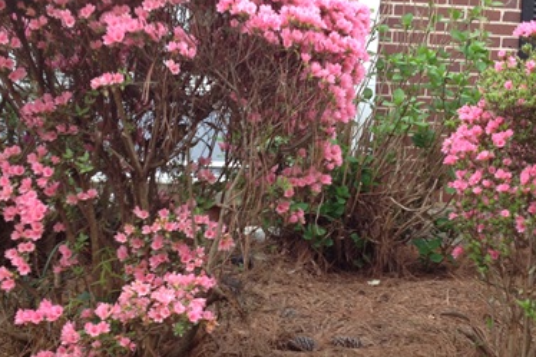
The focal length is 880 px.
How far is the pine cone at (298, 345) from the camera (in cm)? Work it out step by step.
Edge pixels: (284, 343), (316, 344)
Physical span ≈ 12.0 cm
Span in pixels = sqrt((316 - 284)^2 + (344 - 343)^2) = 32 px
Depth = focal length * physical span / span in pixels = 880 * 12.0 / 32 = 330.0 cm
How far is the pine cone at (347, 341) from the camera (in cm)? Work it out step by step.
Edge pixels: (330, 341), (364, 343)
Physical span ≈ 13.0 cm
Span in pixels = sqrt((364 - 330)^2 + (343 - 341)^2) = 34 px
Depth = focal length * physical span / span in pixels = 880 * 13.0 / 34 = 336.5 cm
